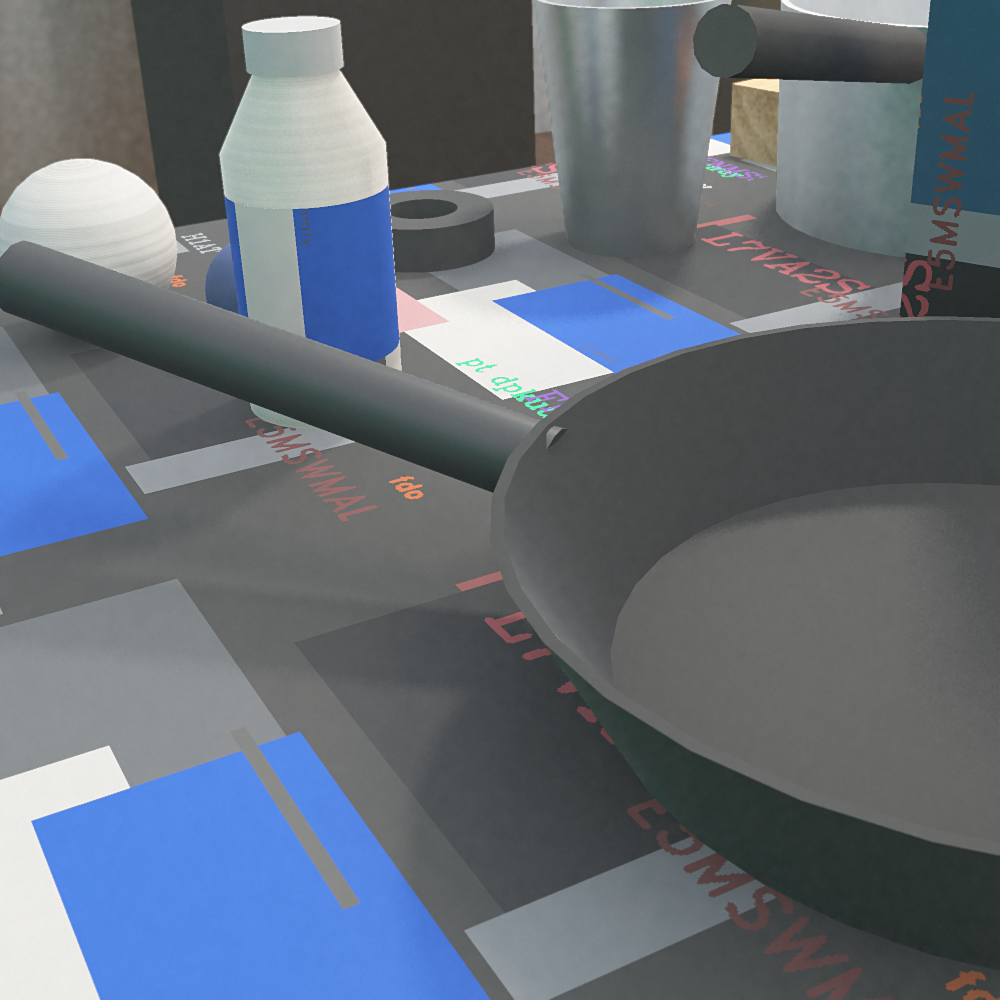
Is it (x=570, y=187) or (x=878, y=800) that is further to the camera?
(x=570, y=187)

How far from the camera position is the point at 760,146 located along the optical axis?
0.760 metres

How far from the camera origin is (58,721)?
331 mm

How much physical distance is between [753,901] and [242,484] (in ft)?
0.737

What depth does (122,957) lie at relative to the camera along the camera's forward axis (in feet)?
0.865

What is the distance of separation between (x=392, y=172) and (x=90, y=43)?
1261mm

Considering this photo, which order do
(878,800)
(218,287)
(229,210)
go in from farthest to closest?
(218,287) > (229,210) > (878,800)

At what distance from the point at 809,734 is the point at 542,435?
99mm

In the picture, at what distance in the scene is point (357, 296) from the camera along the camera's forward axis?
458 millimetres

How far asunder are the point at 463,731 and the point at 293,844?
0.163ft

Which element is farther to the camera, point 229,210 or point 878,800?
point 229,210

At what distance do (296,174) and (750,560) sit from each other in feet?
0.594

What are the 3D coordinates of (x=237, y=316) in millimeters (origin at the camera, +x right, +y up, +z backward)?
(-72, 50, -390)

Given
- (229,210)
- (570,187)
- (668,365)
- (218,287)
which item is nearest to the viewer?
(668,365)

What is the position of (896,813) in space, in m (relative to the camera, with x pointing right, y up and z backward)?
(0.079, -0.063, -0.286)

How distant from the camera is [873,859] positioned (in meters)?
0.234

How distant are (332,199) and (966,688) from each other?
238 mm

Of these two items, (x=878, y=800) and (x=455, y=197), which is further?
(x=455, y=197)

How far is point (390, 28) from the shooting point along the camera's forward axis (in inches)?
78.38

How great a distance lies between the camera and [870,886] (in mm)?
244

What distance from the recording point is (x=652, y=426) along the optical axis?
1.279ft

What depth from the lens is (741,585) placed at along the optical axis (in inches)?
14.43

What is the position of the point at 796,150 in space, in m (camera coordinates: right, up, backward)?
(0.132, 0.156, -0.640)
